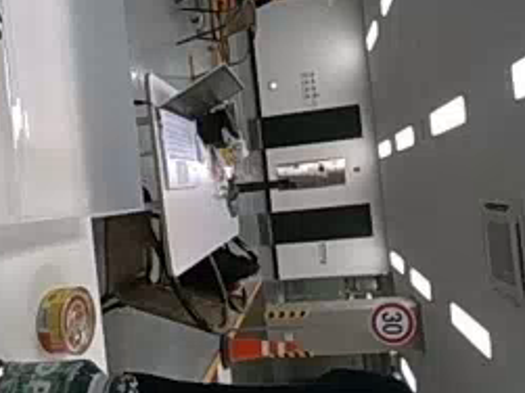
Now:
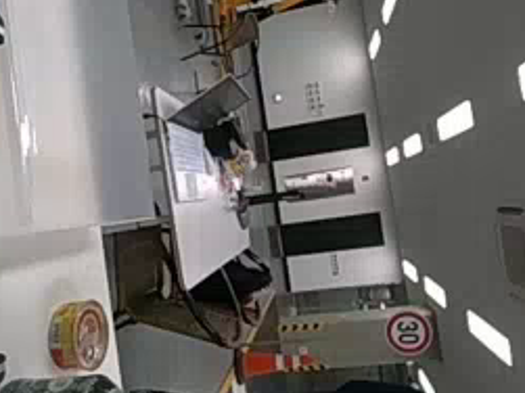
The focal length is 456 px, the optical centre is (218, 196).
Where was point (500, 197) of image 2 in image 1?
[488, 193]
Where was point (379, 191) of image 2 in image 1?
[370, 182]
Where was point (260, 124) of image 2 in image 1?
[254, 111]
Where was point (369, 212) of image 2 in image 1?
[359, 203]
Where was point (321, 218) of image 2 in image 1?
[311, 207]
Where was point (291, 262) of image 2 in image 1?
[280, 250]
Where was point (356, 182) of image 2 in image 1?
[348, 173]
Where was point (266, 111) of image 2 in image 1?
[261, 99]
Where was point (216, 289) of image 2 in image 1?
[204, 276]
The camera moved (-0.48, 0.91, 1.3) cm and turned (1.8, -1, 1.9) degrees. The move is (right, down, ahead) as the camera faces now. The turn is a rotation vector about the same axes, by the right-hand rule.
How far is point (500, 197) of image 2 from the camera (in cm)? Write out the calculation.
In image 1: (488, 193)
Lens distortion: small
With the camera's turn undone = (488, 193) rotated by (-1.8, 1, -1.9) degrees = (499, 198)
Parallax in x = 499 - 500 = -1 px, too small to triangulate
Depth: about 395.2 cm
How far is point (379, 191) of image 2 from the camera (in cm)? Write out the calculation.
In image 1: (370, 182)
Lens distortion: small
With the camera's turn undone = (370, 182) rotated by (-1.8, 1, -1.9) degrees = (378, 191)
Parallax in x = 378 - 379 = -1 px, too small to triangulate
Depth: about 702.0 cm
